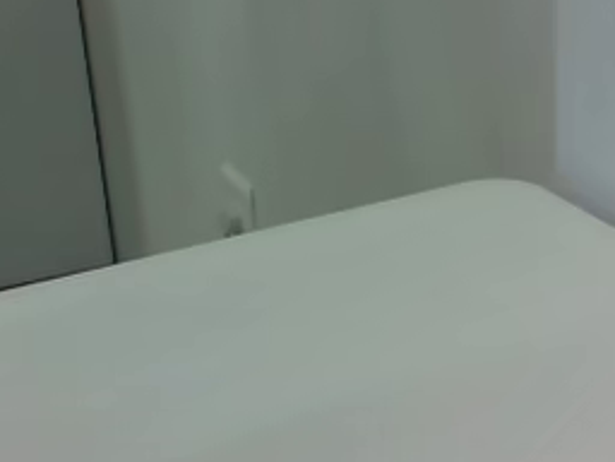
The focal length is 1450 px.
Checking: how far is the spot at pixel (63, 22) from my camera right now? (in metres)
2.00
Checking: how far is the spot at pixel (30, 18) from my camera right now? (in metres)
1.98
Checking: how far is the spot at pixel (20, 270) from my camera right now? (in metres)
2.12
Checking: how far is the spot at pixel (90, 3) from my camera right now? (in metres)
1.96
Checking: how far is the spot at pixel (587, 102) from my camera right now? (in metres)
0.73
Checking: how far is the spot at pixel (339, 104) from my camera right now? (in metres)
1.31
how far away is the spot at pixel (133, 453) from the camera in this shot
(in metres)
0.55
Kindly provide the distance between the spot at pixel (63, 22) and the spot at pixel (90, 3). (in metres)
0.07
